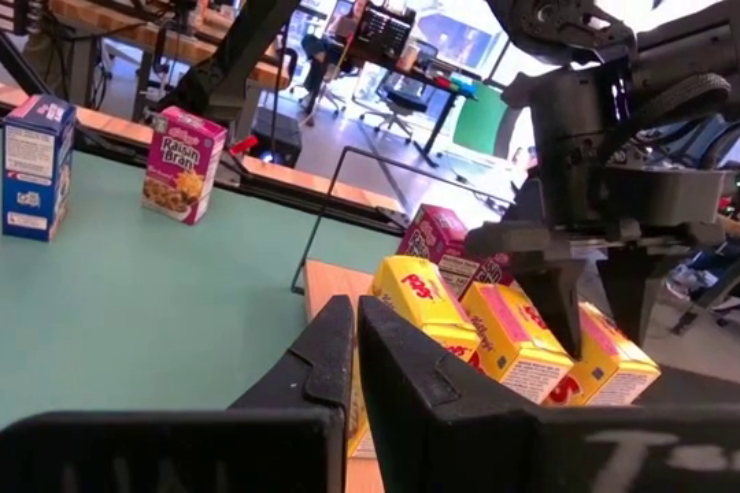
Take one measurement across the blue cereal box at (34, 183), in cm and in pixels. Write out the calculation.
Real size ≈ 13.5 cm
Opposite edges: (30, 238), (41, 96)
Apparent size = √((41 − 30)² + (238 − 96)²) = 142 px
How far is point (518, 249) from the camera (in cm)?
28.0
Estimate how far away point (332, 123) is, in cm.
429.5
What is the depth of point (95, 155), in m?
0.618
